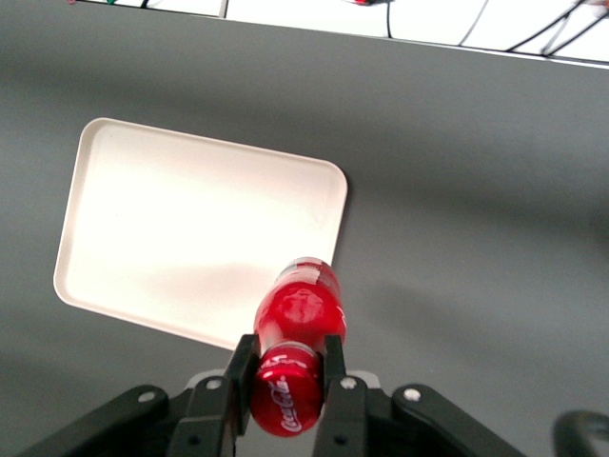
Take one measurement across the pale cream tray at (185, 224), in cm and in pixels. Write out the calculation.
Actual size ~ 27.1 cm
Edge pixels: (180, 335), (218, 141)
Size in the image = sqrt((218 - 180)**2 + (335 - 141)**2) = 198 px
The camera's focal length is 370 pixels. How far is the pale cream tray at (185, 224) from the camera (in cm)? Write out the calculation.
Distance from the camera = focal length * actual size / size in the image = 370 * 27.1 / 198 = 50.6 cm
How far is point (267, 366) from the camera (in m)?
0.126
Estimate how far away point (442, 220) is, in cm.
46.4
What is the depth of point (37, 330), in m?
0.531
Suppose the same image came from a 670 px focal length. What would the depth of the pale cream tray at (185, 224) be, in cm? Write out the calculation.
Distance from the camera = focal length * actual size / size in the image = 670 * 27.1 / 198 = 91.7 cm
